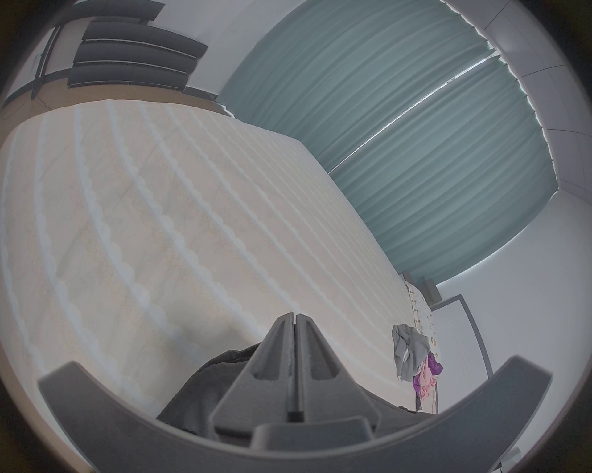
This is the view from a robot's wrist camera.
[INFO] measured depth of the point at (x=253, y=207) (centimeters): 33.3
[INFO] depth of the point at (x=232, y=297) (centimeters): 20.6
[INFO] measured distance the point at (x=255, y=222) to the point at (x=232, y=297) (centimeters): 15.6
